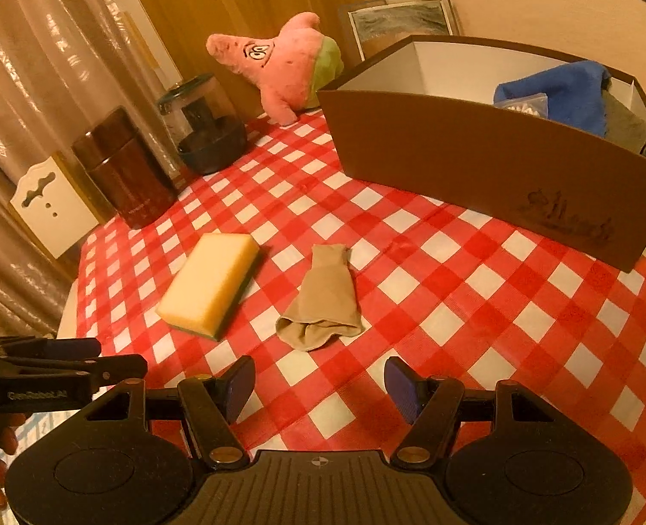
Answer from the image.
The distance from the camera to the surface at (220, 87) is 0.441 m.
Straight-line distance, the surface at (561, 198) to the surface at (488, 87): 0.271 m.
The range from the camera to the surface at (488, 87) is 0.373 m.
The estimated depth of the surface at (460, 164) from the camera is 0.257 m.
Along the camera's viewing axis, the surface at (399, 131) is 0.273 m out.
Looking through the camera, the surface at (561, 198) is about 0.204 m away.
